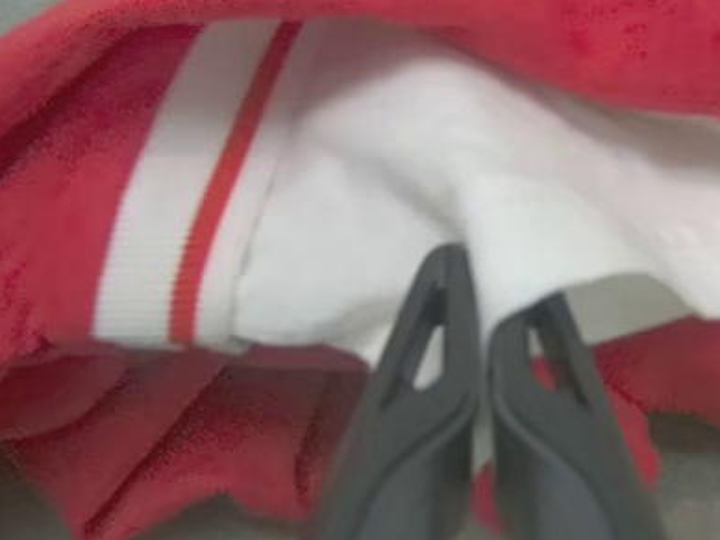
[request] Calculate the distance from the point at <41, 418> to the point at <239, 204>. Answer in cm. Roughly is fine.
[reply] 6 cm
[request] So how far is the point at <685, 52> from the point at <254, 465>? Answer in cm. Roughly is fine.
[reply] 10 cm
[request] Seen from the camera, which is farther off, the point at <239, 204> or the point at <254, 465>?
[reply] the point at <254, 465>
